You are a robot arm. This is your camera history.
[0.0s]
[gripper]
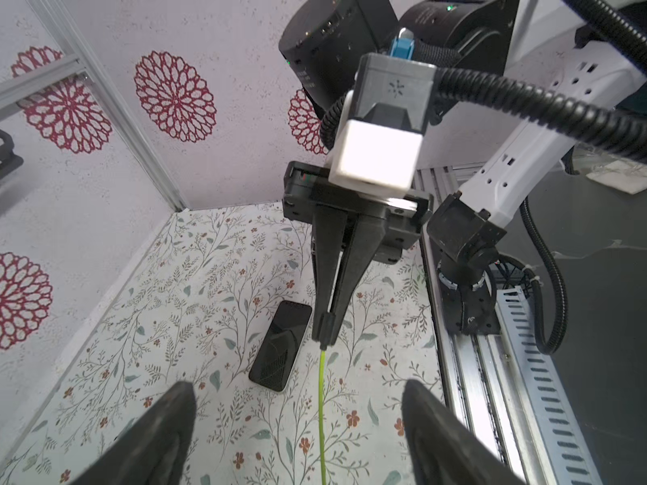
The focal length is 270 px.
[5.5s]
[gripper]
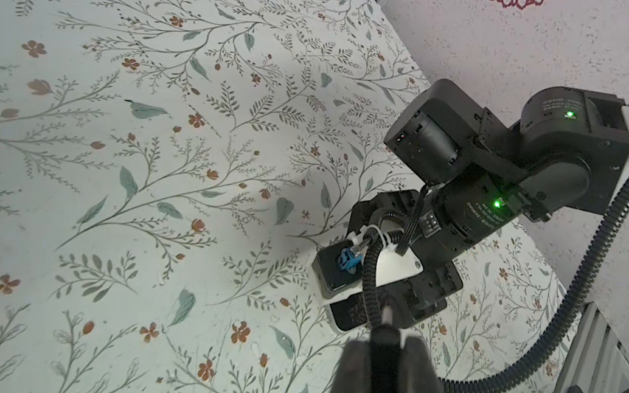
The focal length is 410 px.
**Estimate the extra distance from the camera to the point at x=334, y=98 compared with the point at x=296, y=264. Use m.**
About 0.138 meters further away.

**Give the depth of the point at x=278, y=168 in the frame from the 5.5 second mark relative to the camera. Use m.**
Maybe 0.459 meters.

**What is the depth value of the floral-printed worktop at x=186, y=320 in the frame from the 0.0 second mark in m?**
0.545 meters, roughly.

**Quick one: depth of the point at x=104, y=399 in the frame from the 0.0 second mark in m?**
Maybe 0.469 meters.

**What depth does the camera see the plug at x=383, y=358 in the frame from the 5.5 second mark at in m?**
0.091 meters from the camera.

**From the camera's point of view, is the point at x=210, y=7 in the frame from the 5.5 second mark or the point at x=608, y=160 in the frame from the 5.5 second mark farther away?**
The point at x=210, y=7 in the frame from the 5.5 second mark is deeper.

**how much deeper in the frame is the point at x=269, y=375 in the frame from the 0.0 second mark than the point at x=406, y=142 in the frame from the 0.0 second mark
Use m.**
Approximately 0.331 meters.

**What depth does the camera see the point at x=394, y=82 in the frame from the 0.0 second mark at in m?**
Maybe 0.099 meters.

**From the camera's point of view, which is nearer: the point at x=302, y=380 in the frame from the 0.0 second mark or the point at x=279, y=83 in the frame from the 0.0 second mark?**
The point at x=302, y=380 in the frame from the 0.0 second mark, by the look of it.

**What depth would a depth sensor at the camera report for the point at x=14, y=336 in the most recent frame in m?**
Close to 0.304 meters.

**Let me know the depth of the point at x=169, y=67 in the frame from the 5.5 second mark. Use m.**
Looks like 0.445 meters.

